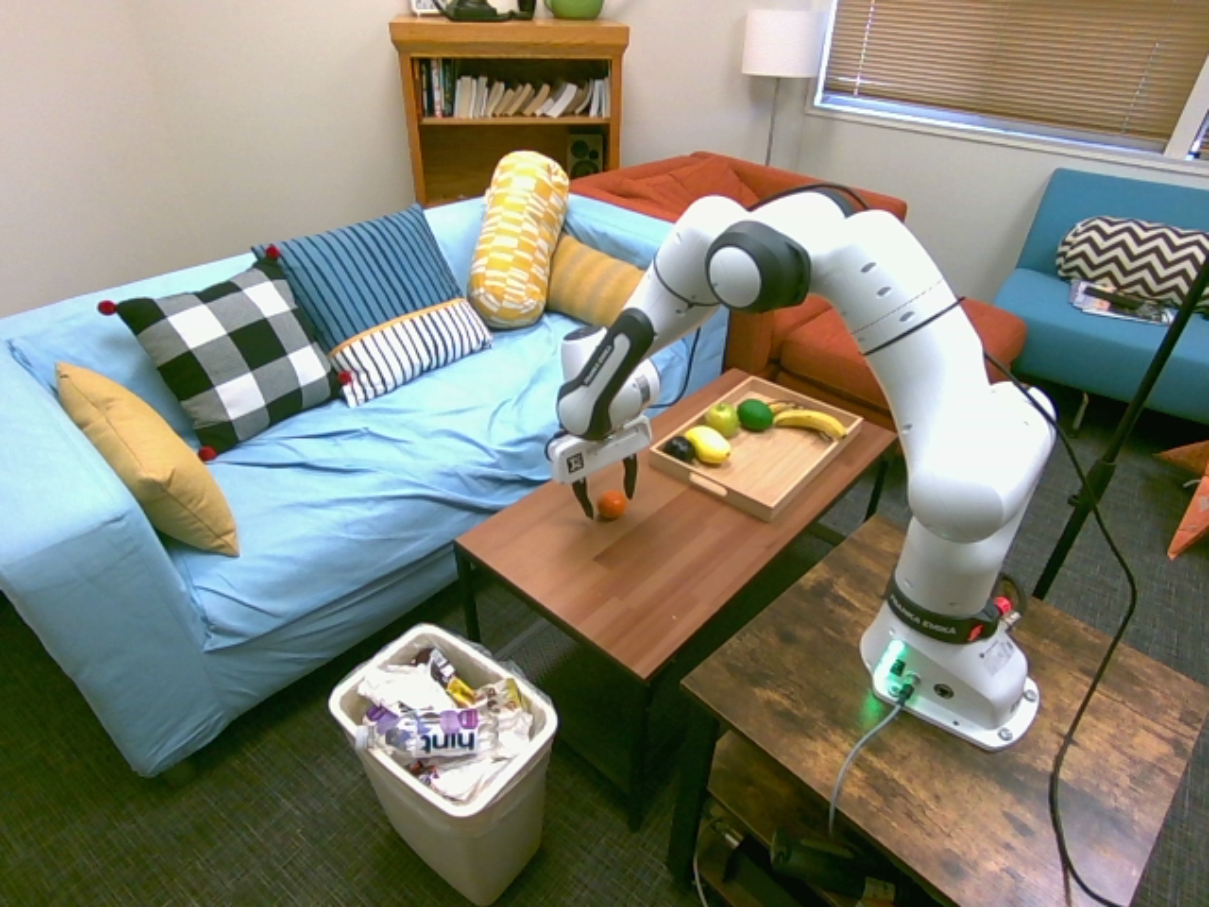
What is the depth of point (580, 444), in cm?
128.4
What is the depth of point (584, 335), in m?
1.20
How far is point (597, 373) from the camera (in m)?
1.07
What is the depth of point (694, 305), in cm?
97.8
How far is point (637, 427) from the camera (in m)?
1.34
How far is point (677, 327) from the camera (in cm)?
100.3
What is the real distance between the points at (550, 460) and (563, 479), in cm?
4.0
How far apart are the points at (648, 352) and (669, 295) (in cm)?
8.5
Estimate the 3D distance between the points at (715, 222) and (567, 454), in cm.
50.5
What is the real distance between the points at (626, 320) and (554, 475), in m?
0.38
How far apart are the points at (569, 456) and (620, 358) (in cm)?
29.2
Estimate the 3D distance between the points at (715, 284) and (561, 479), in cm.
47.6
